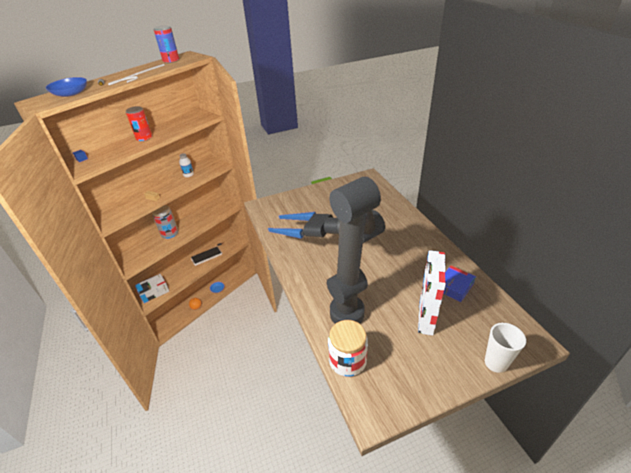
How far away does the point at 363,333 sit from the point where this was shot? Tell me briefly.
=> That's 32.7 inches.
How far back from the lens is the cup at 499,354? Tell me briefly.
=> Maybe 31.8 inches.
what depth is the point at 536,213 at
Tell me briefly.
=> Looks like 45.4 inches.
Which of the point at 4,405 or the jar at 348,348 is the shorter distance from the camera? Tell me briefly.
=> The jar at 348,348 is the nearer one.
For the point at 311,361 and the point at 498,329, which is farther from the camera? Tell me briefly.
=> the point at 311,361
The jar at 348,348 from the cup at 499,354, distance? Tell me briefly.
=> I get 12.3 inches.
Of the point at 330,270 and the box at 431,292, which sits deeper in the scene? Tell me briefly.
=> I'd go with the point at 330,270.
